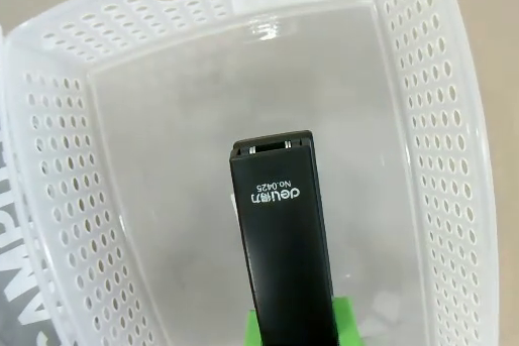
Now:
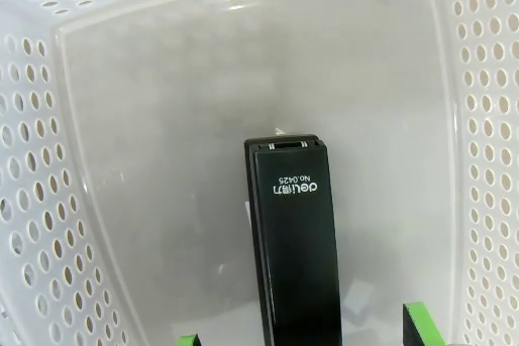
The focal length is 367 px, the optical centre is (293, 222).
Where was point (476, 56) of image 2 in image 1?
[411, 83]
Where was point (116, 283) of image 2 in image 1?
[139, 279]
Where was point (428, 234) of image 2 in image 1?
[390, 236]
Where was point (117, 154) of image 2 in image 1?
[139, 180]
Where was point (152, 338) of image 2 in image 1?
[167, 324]
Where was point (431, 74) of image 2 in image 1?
[379, 102]
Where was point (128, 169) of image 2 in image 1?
[147, 191]
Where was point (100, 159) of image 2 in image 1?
[127, 184]
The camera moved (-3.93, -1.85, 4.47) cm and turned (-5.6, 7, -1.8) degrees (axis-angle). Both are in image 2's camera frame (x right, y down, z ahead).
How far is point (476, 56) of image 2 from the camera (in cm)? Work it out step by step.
Same point in image 1: (411, 83)
Lens distortion: too large to triangulate
Depth by eye ≈ 14.6 cm
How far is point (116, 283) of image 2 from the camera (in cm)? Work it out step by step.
Same point in image 1: (139, 279)
Lens distortion: too large to triangulate
Depth by eye ≈ 16.8 cm
